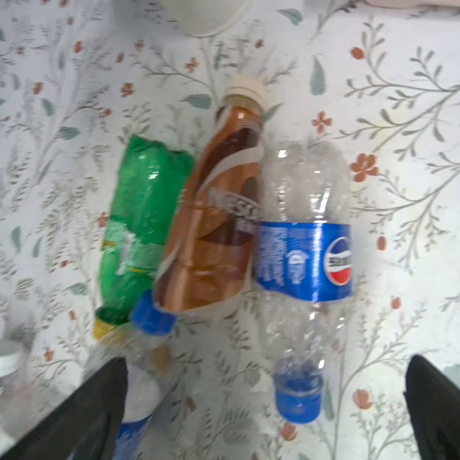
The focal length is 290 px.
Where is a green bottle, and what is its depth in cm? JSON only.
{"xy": [154, 171], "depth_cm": 21.8}
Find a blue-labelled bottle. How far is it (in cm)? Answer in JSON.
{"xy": [303, 266], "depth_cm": 16.4}
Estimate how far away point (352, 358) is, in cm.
19.2
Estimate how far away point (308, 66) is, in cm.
23.1
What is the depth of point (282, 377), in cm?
17.9
